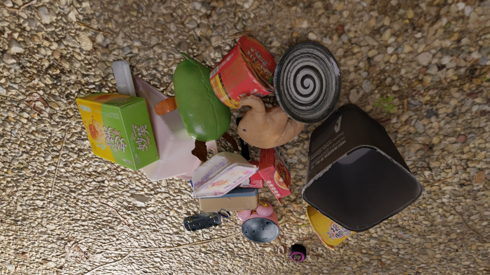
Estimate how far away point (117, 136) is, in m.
0.810
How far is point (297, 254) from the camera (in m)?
1.133
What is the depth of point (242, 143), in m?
0.919
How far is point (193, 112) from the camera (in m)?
0.752
